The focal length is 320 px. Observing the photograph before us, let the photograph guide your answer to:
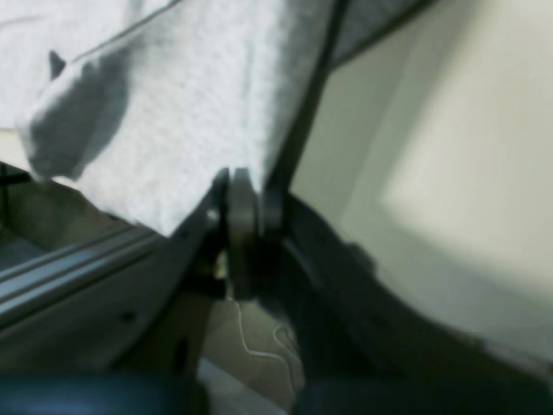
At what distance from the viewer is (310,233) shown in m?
0.084

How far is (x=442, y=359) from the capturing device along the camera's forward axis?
0.169 feet

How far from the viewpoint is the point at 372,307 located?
0.062 meters

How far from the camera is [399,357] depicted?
0.168 feet
